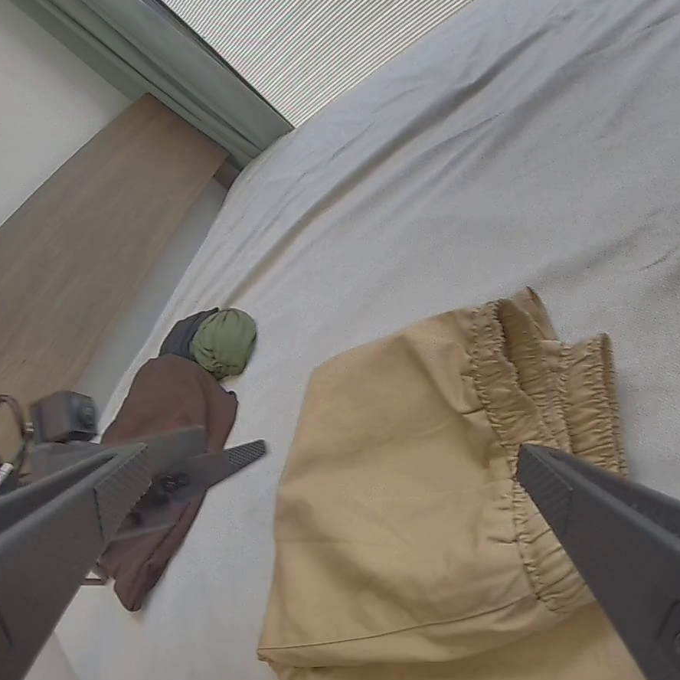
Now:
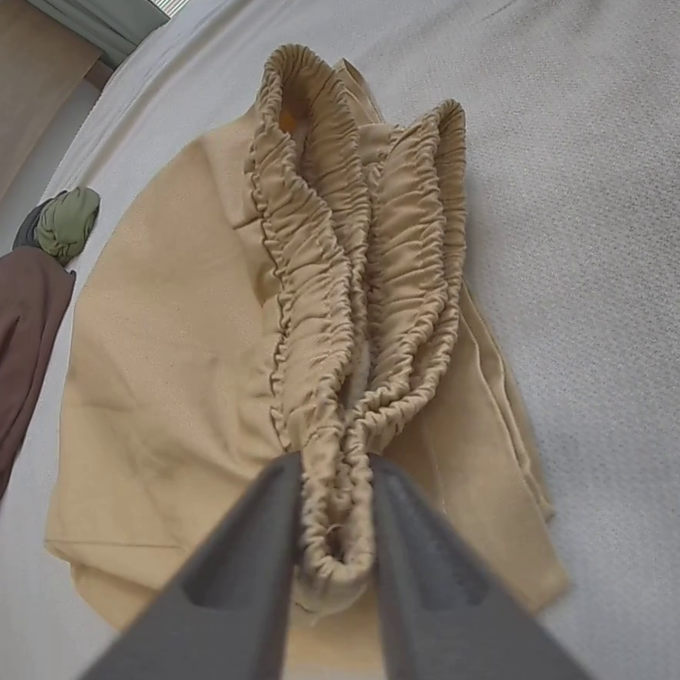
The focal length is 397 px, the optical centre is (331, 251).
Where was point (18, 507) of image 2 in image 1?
[184, 602]
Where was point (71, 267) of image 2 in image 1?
[230, 387]
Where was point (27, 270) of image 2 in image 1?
[185, 382]
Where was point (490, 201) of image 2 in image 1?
[647, 445]
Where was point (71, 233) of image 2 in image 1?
[232, 357]
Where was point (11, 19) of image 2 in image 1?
[147, 118]
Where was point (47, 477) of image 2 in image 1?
[226, 585]
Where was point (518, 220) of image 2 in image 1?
[664, 464]
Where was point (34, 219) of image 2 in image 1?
[189, 331]
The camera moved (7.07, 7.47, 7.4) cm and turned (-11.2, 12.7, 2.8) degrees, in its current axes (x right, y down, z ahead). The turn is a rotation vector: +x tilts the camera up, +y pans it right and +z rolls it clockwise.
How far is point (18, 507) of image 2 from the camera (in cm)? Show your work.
In image 1: (184, 602)
Lens distortion: too large to triangulate
Estimated depth ≈ 25.3 cm
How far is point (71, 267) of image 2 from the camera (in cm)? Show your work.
In image 1: (230, 387)
Lens distortion: too large to triangulate
Estimated depth ≈ 44.0 cm
